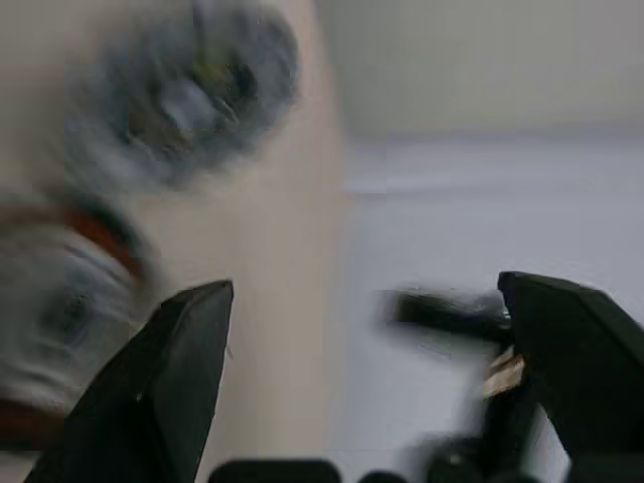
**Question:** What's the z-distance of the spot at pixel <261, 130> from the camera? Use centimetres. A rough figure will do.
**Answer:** 17 centimeters.

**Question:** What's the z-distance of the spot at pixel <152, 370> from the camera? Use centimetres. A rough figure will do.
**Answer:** 6 centimeters.

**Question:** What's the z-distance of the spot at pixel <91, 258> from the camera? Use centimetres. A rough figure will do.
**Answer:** 15 centimeters.

